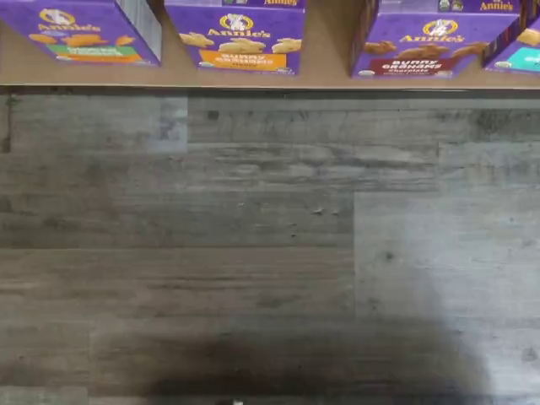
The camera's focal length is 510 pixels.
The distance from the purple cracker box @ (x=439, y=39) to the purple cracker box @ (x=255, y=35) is 8in.
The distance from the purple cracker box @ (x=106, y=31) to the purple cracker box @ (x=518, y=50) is 19in.
